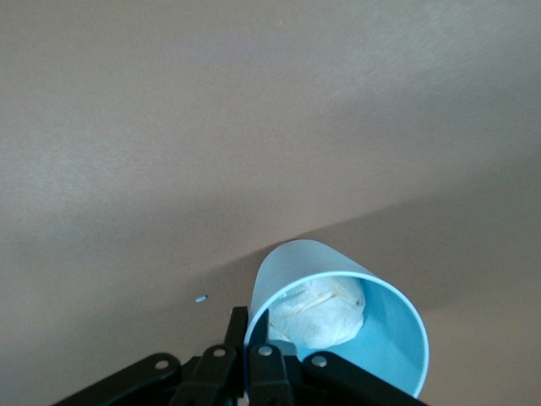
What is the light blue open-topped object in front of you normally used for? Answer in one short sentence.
It is normally used for drinking from.

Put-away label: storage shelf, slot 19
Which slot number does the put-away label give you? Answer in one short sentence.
The label gives slot 19.

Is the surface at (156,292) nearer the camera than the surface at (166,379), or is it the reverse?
the surface at (166,379)

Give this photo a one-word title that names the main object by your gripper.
Cup

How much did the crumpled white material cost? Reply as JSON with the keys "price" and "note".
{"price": null, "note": "The photo can't show what it cost."}

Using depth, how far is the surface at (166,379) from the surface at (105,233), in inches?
5.1 inches

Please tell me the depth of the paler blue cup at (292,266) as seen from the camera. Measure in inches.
6.0 inches

